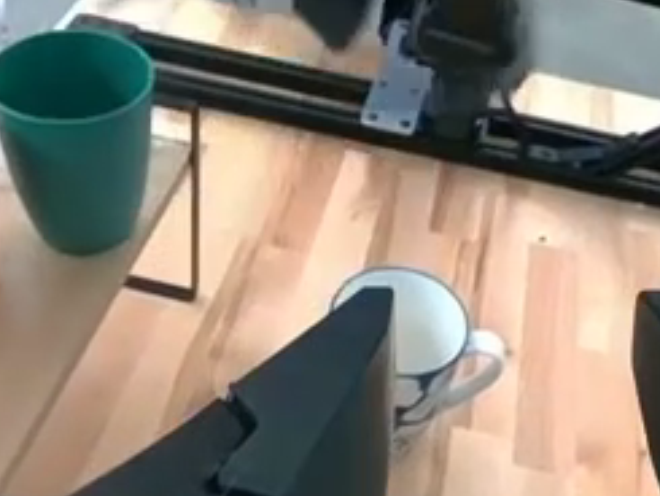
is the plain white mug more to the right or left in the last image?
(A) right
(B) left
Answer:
A
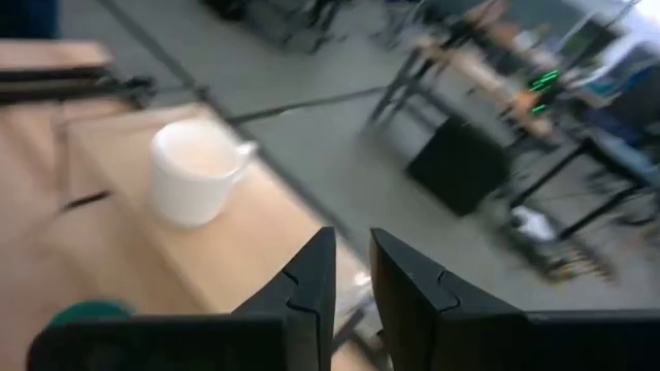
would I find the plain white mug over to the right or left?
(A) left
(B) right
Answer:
A
